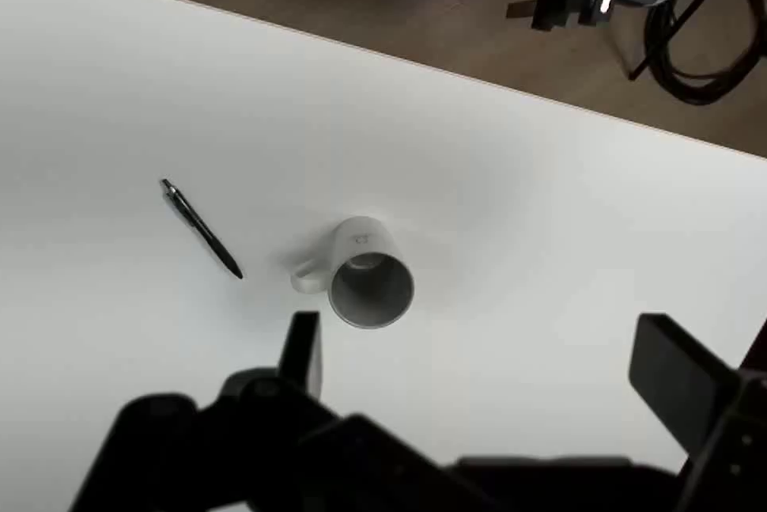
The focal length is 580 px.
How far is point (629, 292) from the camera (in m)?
0.739
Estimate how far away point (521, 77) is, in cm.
147.5
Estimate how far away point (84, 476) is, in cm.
77.2
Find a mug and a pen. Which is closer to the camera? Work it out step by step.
Mug: pixel (364, 243), depth: about 56.8 cm
Pen: pixel (202, 229), depth: about 65.0 cm
Depths: 56.8 < 65.0
Answer: mug
